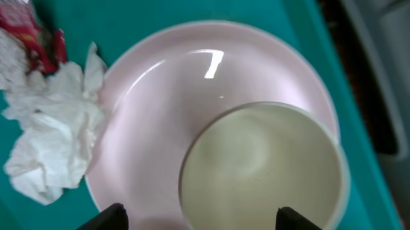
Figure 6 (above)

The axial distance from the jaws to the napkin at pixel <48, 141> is 7 centimetres.
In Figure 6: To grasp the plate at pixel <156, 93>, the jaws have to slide left.
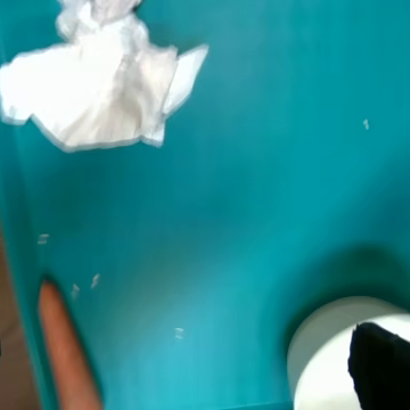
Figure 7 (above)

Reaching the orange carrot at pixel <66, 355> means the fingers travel 8 centimetres to the left, 14 centimetres down and 11 centimetres forward.
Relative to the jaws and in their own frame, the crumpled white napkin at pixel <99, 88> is 4 centimetres to the left, 4 centimetres up and 14 centimetres forward.
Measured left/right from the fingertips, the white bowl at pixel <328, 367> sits 10 centimetres to the right.
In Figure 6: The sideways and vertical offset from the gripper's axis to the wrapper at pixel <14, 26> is 12 centimetres to the left and 6 centimetres up.
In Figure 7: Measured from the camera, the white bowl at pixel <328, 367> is 24 centimetres away.
